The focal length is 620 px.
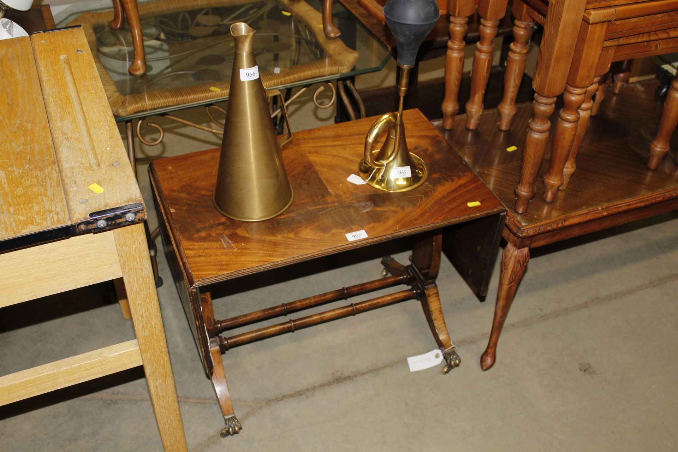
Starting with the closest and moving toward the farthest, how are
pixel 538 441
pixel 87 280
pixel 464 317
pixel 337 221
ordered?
pixel 87 280, pixel 337 221, pixel 538 441, pixel 464 317

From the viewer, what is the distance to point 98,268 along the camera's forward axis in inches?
50.1

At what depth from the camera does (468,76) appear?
2.92 meters

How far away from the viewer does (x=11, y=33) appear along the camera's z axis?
68.1 inches

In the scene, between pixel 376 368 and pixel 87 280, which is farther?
pixel 376 368

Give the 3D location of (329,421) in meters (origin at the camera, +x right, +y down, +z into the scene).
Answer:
(-0.03, 0.60, 1.89)

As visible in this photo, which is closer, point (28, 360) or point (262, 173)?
point (262, 173)

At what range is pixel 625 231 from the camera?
100 inches

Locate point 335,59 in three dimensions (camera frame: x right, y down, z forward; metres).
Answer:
(-0.01, -0.53, 1.98)

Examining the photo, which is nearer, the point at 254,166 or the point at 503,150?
the point at 254,166

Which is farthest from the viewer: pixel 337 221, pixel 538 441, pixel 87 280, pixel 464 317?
pixel 464 317

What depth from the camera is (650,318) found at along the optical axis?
2.21 metres

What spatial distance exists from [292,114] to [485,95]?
960 millimetres

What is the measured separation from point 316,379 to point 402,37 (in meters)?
1.11

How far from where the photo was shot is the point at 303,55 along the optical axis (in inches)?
80.1

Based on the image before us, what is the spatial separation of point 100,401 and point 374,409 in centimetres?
85

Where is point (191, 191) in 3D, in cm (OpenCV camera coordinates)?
(-38, -9, 162)

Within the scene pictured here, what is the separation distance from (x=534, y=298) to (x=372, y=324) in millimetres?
617

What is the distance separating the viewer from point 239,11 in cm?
226

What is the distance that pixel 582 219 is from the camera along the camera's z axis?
1.77 meters

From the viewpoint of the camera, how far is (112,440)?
6.02 ft

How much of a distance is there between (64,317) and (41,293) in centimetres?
99

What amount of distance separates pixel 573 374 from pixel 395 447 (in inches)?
25.9
